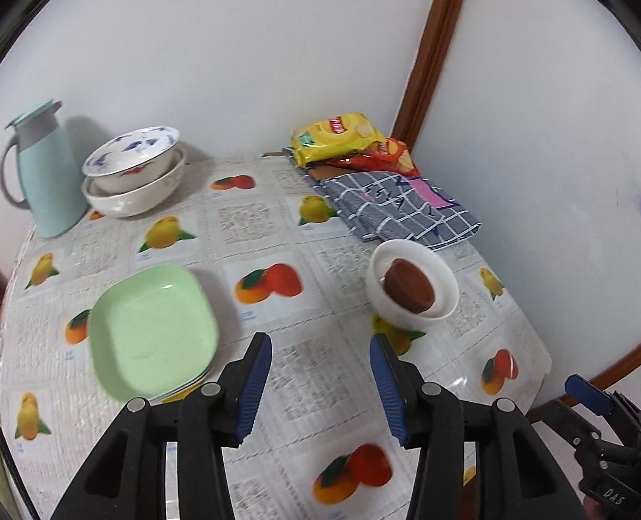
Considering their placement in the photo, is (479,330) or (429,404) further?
(479,330)

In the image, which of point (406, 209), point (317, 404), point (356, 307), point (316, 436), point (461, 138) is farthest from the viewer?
point (461, 138)

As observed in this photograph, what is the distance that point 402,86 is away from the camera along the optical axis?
0.586 metres

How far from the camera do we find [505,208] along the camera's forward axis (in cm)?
48.8

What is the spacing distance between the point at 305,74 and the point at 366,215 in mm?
371

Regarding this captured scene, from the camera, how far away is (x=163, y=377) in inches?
7.97

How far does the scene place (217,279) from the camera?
0.305 m

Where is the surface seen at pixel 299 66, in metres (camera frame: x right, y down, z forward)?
(-0.044, -0.420, 0.450)

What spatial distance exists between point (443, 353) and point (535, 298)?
0.372 meters

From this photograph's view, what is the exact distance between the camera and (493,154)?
47.8 cm

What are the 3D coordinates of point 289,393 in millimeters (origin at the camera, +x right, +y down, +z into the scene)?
(-31, 131, 233)

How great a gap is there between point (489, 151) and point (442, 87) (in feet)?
0.737

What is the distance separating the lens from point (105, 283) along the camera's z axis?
0.849 feet

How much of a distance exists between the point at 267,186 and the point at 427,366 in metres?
0.394

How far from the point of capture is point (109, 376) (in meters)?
0.174

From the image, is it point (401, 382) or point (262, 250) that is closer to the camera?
point (401, 382)

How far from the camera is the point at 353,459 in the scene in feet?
0.642

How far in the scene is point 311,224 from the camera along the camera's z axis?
40.9 cm

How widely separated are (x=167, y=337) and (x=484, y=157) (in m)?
0.700

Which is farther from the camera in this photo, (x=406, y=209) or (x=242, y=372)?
(x=406, y=209)

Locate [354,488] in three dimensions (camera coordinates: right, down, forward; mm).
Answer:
(32, 215, 174)

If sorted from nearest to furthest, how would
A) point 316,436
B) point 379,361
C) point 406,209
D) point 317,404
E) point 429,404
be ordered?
point 429,404
point 379,361
point 316,436
point 317,404
point 406,209

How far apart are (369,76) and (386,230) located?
0.457m
